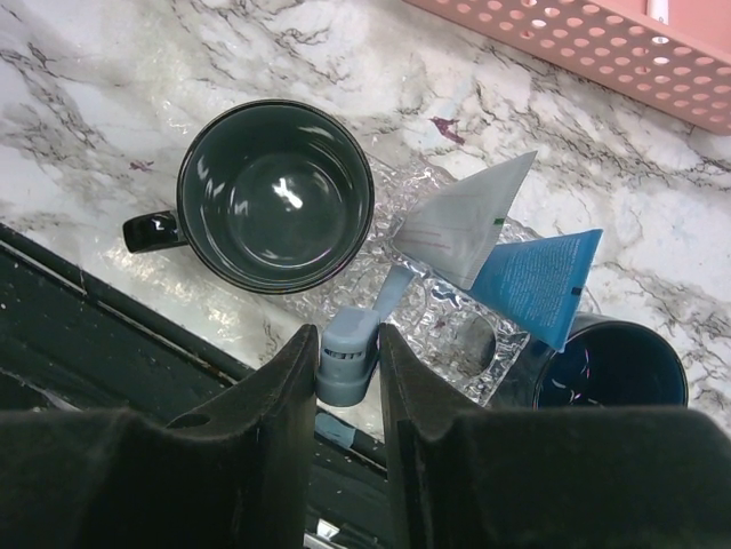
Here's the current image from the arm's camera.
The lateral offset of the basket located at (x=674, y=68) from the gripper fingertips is 7.5 in right.
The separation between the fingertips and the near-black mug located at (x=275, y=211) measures 6.2 in.
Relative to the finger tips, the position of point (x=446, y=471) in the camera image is lower.
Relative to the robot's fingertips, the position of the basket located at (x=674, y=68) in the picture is higher.
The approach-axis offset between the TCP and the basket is 7.3 in.
